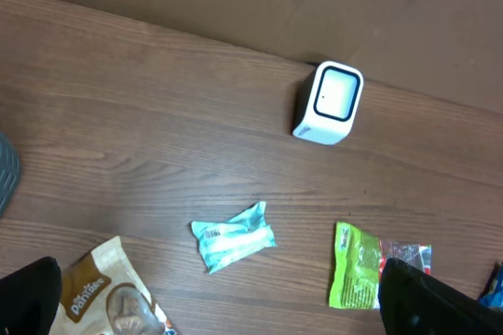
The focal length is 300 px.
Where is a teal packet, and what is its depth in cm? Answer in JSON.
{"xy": [231, 238], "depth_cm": 49.0}
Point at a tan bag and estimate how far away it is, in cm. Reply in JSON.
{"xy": [107, 306], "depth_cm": 40.4}
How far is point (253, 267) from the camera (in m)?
0.500
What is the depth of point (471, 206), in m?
0.621
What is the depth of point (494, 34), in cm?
47.9
